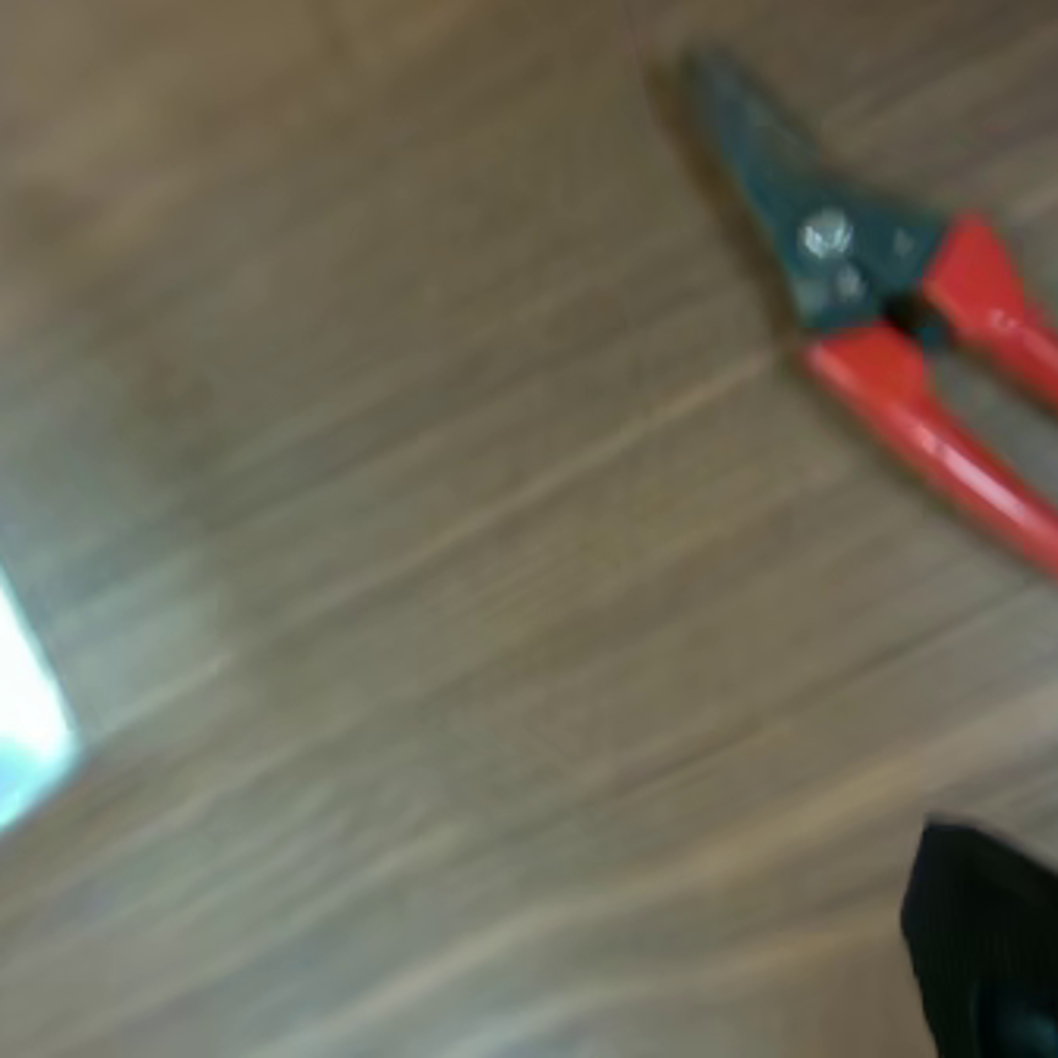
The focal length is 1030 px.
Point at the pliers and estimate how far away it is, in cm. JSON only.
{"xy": [898, 269], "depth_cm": 24.6}
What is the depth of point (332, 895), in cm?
29.6
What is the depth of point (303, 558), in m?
0.293
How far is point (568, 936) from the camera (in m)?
0.282
